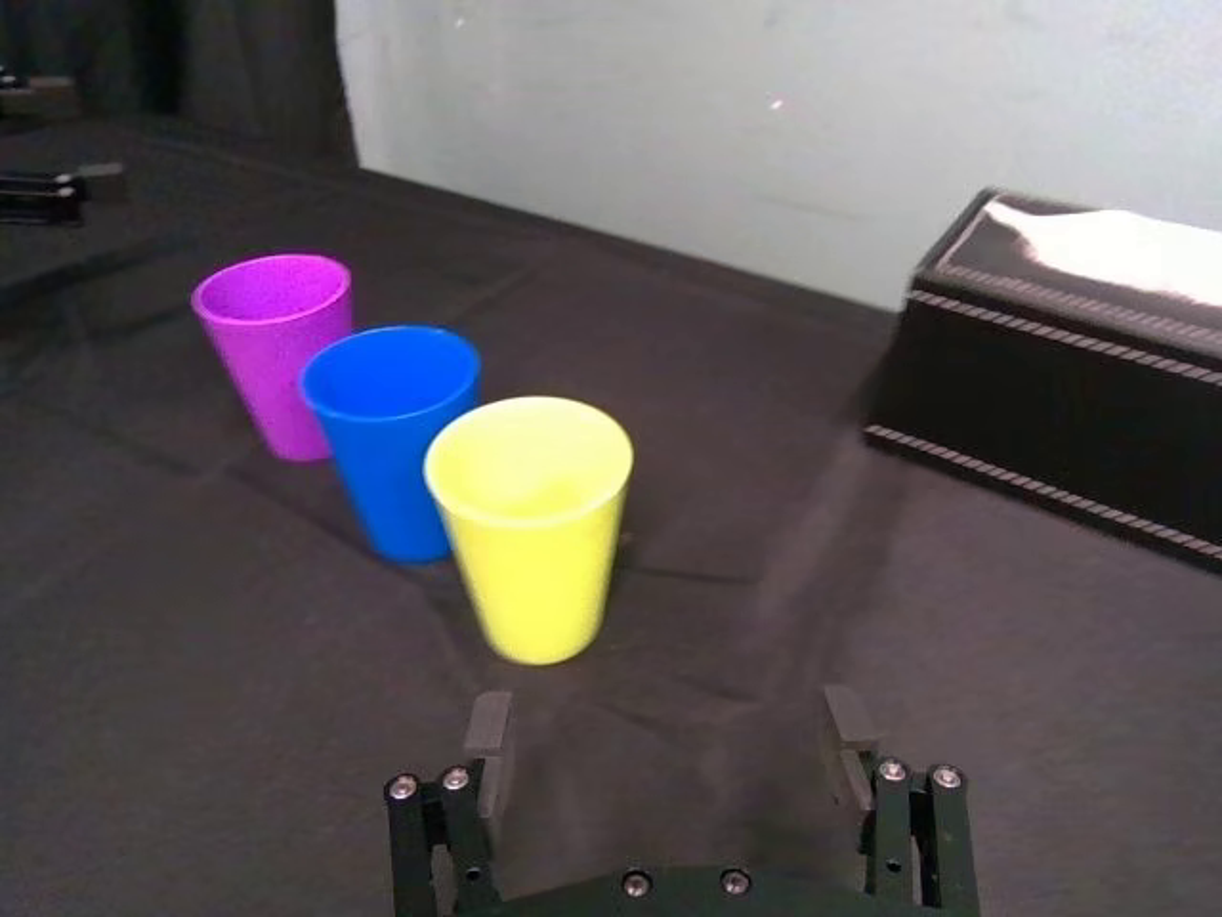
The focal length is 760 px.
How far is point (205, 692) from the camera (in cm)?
26.6
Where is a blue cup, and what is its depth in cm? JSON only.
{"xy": [396, 432], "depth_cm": 25.8}
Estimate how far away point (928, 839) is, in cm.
14.1
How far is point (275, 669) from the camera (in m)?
0.274
